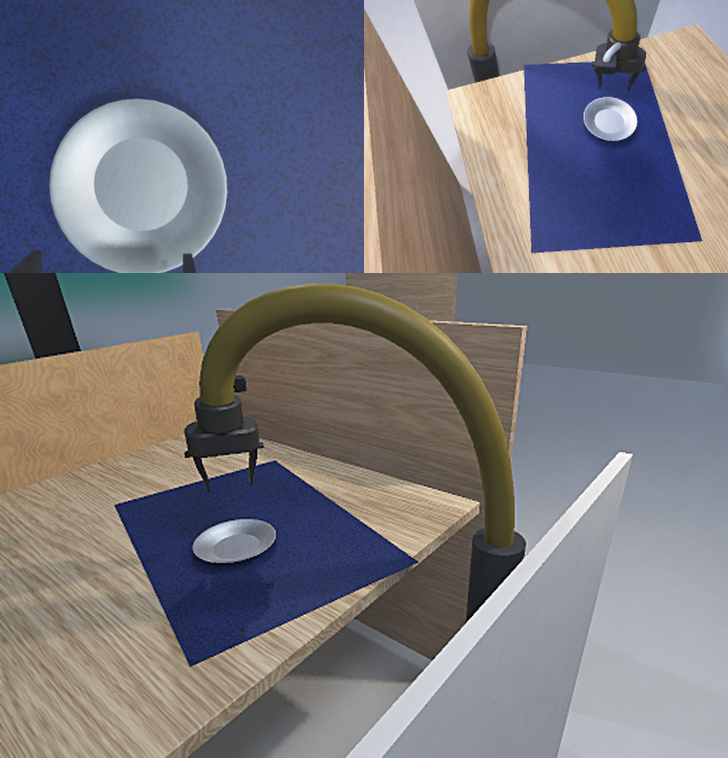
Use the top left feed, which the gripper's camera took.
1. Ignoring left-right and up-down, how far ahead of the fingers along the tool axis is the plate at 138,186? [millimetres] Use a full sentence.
The axial distance from the jaws to the plate at 138,186 is 126 millimetres.
